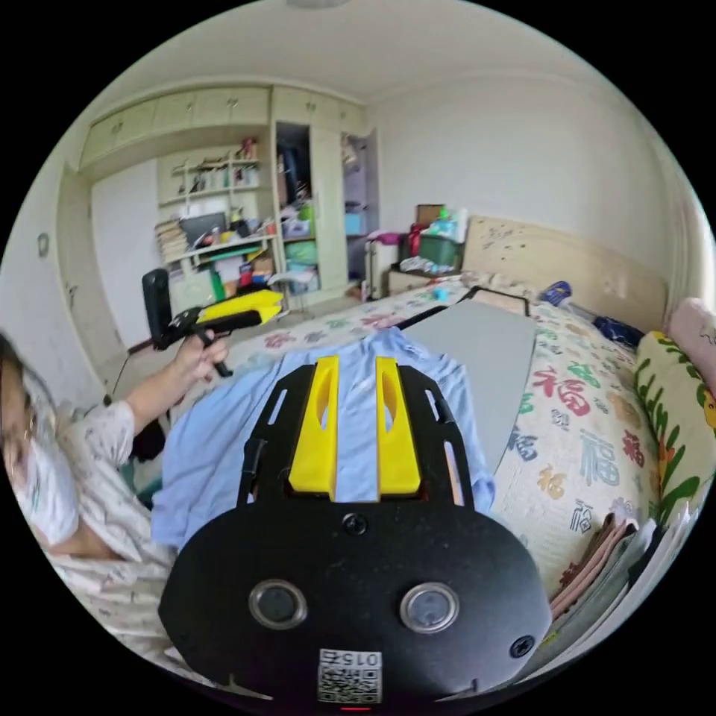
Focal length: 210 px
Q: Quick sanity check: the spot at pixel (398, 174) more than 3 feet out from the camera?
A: yes
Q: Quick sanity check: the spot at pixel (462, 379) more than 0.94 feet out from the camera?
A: yes
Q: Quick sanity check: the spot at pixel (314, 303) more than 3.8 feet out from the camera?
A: yes
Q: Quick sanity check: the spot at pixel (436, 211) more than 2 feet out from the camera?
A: yes
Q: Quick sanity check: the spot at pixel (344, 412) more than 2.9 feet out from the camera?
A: no
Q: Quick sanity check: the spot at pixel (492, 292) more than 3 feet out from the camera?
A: yes
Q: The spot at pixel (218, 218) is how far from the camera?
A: 5.7 feet
